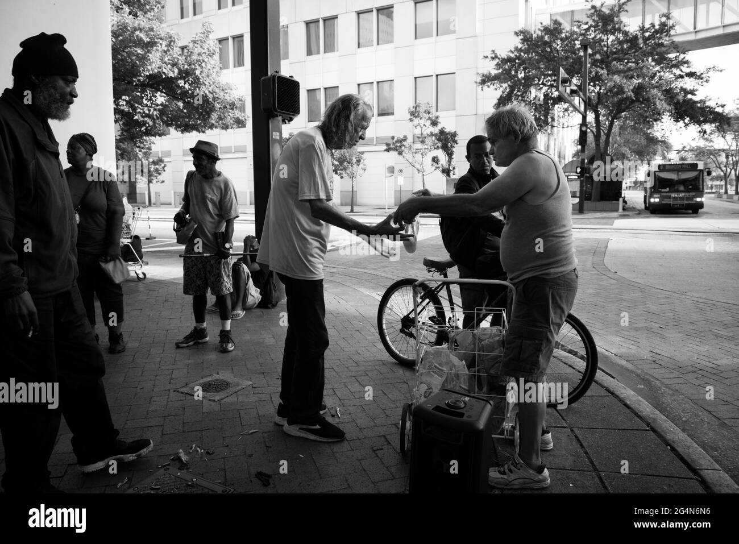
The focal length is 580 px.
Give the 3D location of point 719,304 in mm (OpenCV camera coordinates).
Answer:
(4742, 439, 7883)

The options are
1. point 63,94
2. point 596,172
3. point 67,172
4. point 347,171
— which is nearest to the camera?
point 63,94

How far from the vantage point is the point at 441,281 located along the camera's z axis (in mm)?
3422

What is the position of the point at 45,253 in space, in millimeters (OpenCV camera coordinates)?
(-1497, -84, 2689)

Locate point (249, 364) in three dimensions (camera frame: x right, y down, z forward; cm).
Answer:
(-106, 82, 515)

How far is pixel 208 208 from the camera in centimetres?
572

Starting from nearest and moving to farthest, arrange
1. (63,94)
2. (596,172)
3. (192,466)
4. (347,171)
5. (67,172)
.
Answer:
(63,94) → (192,466) → (67,172) → (596,172) → (347,171)

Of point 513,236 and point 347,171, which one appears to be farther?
point 347,171

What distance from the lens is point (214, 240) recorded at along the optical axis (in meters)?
5.68

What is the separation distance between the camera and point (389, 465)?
329cm

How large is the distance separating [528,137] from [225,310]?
361cm

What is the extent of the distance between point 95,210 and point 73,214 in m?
2.51

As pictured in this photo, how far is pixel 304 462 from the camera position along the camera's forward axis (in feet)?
10.9

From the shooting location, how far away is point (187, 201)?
19.3 ft

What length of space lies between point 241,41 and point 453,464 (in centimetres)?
4642

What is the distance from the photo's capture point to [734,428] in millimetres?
3959

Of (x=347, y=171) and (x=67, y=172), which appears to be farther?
(x=347, y=171)

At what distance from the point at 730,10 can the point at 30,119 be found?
136 ft

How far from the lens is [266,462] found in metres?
3.30

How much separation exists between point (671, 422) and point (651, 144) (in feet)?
167

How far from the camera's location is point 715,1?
114 ft

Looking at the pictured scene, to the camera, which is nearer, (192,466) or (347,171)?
(192,466)

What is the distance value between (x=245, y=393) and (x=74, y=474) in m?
1.43
